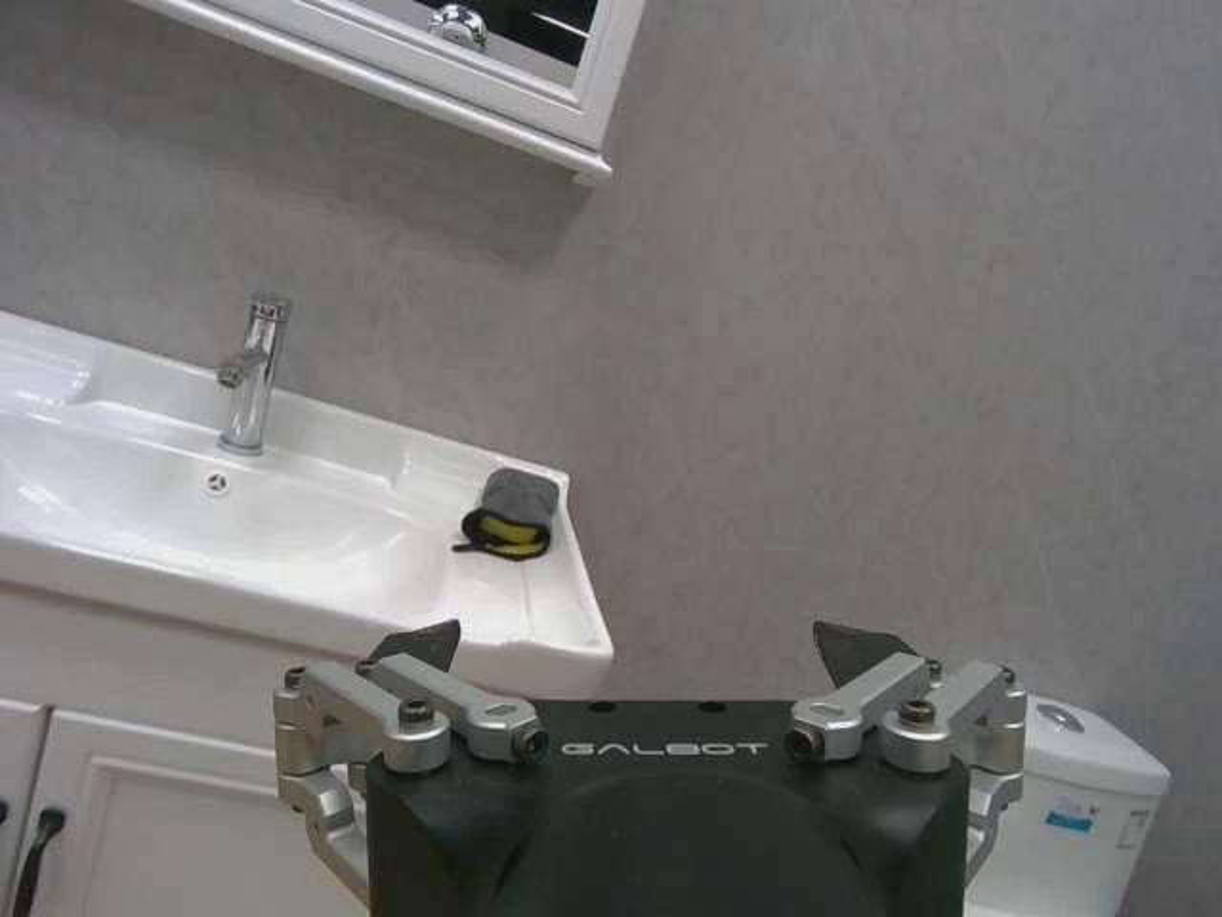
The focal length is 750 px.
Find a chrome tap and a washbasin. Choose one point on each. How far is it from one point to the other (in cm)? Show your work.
Chrome tap: at (249, 371), depth ≈ 82.2 cm
Washbasin: at (316, 543), depth ≈ 83.0 cm
Offset across the image ≈ 20.5 cm
Depth offset = 83.0 - 82.2 = 0.8 cm
Total distance = √(offset across the image² + depth offset²) = √(20.5² + 0.8²) = 20.5 cm
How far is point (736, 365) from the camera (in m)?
1.003
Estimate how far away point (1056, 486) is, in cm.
109.7
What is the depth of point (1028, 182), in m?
0.978
